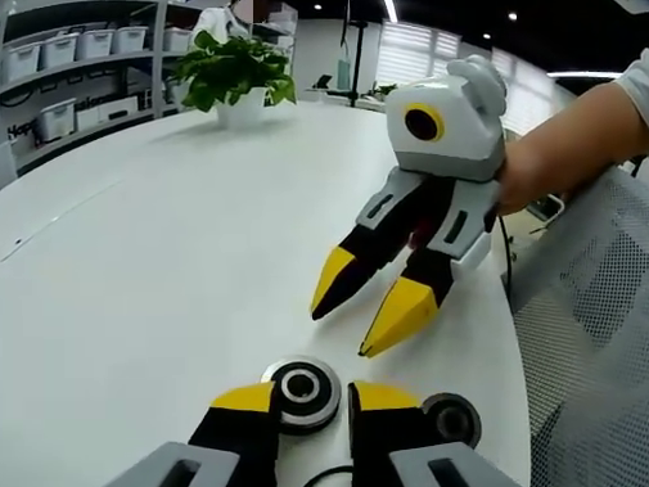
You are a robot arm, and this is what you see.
From the camera's viewpoint, is point (x=477, y=402) closer in than point (x=177, y=156)? (Y/N) Y
Please tell me the depth of the wheel at (x=302, y=393) as seen from the camera. 11.9 cm
Say how far point (x=423, y=369) is from the wheel at (x=302, y=393). 8.5 cm
Between point (x=360, y=132) and point (x=423, y=369), which is at greater depth? point (x=360, y=132)
How far off is point (x=469, y=345) from whoever took this picture? 17.6 cm
Point (x=202, y=248) is less than 50 cm from camera, true? (Y/N) Y
Point (x=477, y=402) to point (x=360, y=132), how far? 81.6 cm
distance from camera to point (x=400, y=67)? 426.1 cm
